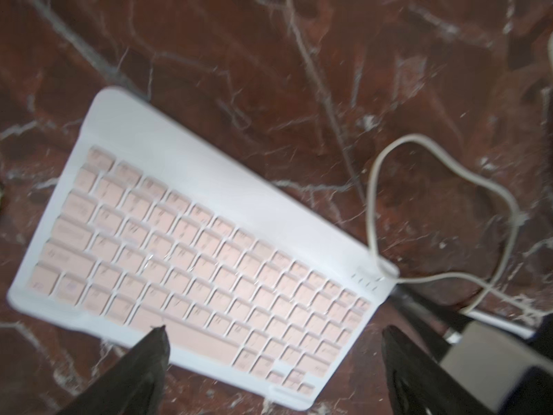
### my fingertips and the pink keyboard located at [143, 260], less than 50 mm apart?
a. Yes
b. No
b. No

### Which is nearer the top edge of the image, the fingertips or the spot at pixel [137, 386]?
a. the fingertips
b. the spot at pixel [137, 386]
a. the fingertips

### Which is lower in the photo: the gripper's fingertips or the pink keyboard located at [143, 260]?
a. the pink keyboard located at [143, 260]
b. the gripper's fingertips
b. the gripper's fingertips

